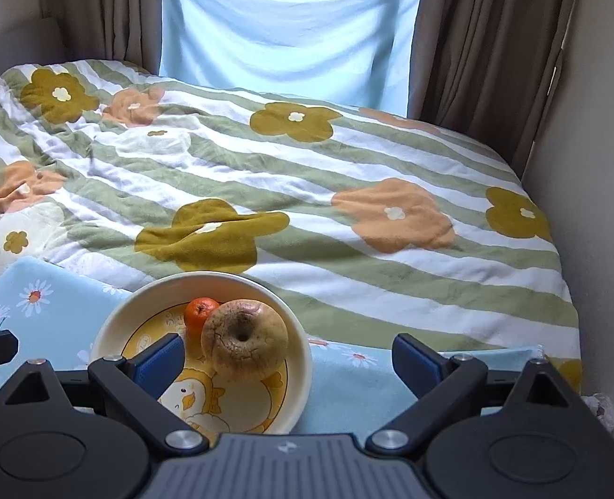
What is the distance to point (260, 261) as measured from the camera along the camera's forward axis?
64.1 cm

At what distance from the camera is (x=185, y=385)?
28.8cm

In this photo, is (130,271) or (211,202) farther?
(211,202)

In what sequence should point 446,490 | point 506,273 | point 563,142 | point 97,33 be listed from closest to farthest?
point 446,490, point 506,273, point 563,142, point 97,33

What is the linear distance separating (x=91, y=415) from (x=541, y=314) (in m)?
0.74

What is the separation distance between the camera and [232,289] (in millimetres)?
342

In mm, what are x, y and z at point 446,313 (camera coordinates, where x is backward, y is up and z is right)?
(-594, -114, 253)

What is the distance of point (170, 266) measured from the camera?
23.75 inches

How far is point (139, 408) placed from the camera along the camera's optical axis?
0.208 feet

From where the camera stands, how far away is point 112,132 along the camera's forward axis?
951 millimetres

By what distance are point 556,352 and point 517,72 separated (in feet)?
3.41

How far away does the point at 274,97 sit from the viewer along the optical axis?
1.15 meters

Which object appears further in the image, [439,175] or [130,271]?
[439,175]

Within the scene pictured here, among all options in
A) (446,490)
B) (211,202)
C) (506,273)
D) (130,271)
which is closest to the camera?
(446,490)

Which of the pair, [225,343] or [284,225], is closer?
[225,343]

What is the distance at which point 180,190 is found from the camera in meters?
0.79

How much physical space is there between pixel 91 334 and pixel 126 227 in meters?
0.43

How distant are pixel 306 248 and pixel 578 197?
864 millimetres

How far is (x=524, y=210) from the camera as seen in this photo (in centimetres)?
84.8

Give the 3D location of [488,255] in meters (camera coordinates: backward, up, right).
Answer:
(-0.704, -0.012, 0.403)

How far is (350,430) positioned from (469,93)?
1293 millimetres

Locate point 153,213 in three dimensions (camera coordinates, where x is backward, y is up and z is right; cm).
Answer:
(-72.1, 8.1, -33.8)

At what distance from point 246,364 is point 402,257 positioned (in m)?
0.50
